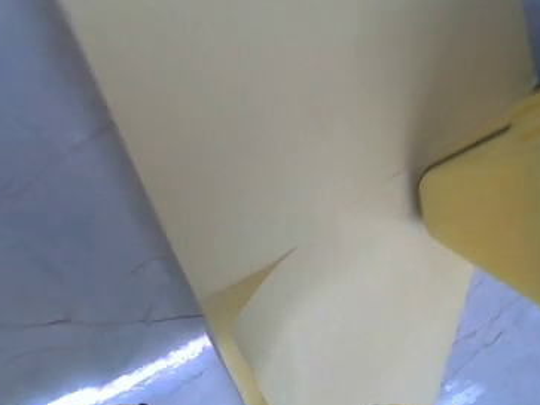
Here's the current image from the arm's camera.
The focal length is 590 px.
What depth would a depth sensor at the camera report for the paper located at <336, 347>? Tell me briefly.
0.132 meters.
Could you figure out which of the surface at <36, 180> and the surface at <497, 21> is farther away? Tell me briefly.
The farther one is the surface at <497, 21>.
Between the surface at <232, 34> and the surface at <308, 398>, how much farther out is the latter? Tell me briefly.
The surface at <308, 398> sits 0.022 meters further back.
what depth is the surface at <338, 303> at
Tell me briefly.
0.130 meters or so.
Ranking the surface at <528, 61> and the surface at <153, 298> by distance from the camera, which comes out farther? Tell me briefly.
The surface at <528, 61>.
